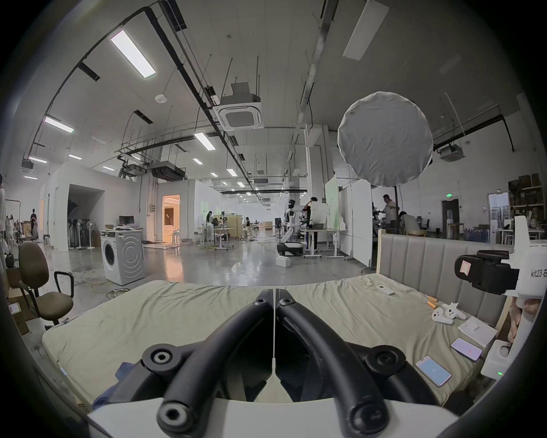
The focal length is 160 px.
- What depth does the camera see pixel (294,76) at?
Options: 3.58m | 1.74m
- 3.58m
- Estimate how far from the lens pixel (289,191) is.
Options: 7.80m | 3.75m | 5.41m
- 7.80m
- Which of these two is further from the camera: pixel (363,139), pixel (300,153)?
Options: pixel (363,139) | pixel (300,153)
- pixel (300,153)
